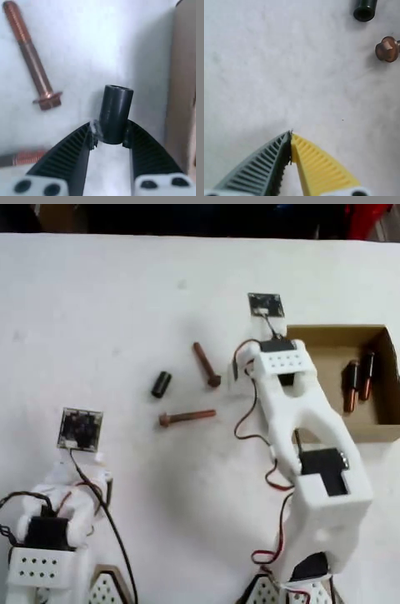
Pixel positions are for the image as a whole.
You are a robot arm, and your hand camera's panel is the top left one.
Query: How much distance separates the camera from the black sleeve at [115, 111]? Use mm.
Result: 114
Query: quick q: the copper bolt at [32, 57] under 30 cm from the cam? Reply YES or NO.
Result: YES
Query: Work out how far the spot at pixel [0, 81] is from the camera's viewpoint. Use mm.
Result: 144
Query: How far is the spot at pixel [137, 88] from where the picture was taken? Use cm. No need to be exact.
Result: 13
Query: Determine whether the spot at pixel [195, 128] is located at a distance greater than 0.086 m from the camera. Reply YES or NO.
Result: YES
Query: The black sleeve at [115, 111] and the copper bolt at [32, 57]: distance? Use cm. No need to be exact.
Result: 7
